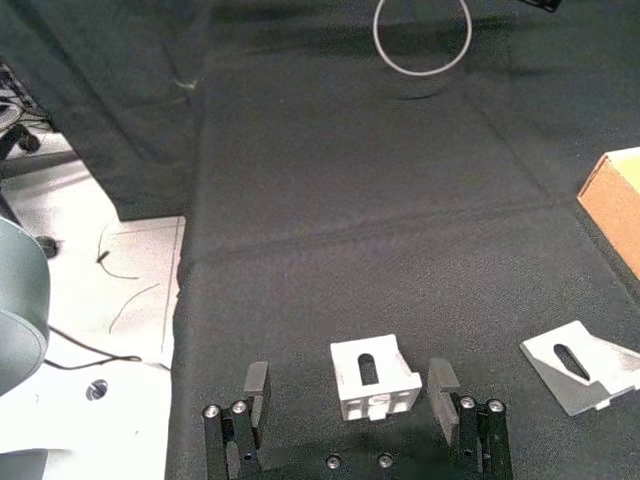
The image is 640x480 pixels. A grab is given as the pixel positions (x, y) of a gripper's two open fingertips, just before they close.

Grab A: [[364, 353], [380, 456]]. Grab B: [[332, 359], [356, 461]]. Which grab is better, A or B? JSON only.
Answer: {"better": "A", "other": "blocked"}

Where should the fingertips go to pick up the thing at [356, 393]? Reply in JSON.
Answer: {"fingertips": [[370, 369], [382, 434]]}

